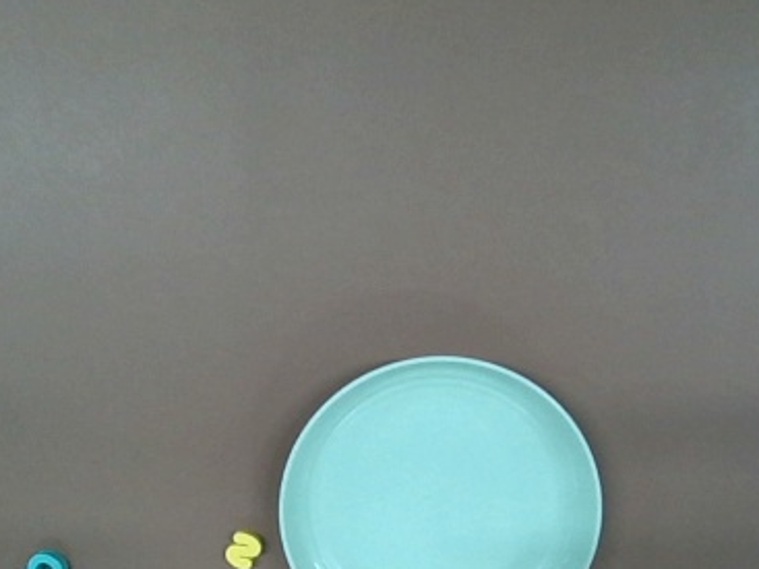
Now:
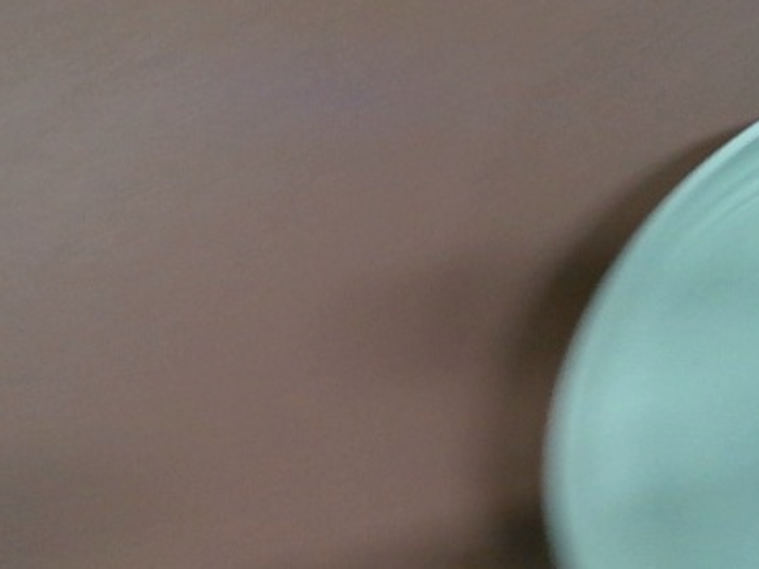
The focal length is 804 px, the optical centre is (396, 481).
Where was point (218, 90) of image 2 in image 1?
[181, 287]
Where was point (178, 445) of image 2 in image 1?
[125, 430]
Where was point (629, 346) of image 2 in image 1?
[334, 441]
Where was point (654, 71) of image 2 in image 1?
[366, 329]
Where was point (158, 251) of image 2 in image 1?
[139, 344]
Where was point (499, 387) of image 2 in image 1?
[276, 443]
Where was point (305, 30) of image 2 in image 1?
[223, 274]
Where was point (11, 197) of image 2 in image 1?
[82, 305]
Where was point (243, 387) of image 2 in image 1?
[161, 412]
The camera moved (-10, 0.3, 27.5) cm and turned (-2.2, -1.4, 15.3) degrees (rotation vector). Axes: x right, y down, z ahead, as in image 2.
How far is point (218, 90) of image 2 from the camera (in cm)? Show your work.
Match in image 1: (181, 287)
Lens distortion: small
With the camera's turn undone = (181, 287) rotated by (2.2, 1.4, -15.3) degrees = (152, 317)
Disparity in y = 317 - 90 = 227 px
Pixels from centre = 317 - 481 = -164 px
Depth = (focal length × move down - pixels from centre × move ahead) / disparity = (804 × 0.3 - (-164) × 27.5) / 227 = (241.2 - (-4510)) / 227 = 4751.2 / 227 = 20.9 cm
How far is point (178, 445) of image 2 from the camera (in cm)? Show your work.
Match in image 1: (125, 430)
Lens distortion: small
With the camera's turn undone = (125, 430) rotated by (2.2, 1.4, -15.3) degrees = (138, 470)
Disparity in x = 138 - 178 = -40 px
Pixels from centre = 138 - 396 = -258 px
Depth = (focal length × move right - pixels from centre × move ahead) / disparity = (804 × (-10) - (-258) × 27.5) / (-40) = (-8040 - (-7095)) / (-40) = -945 / (-40) = 23.6 cm
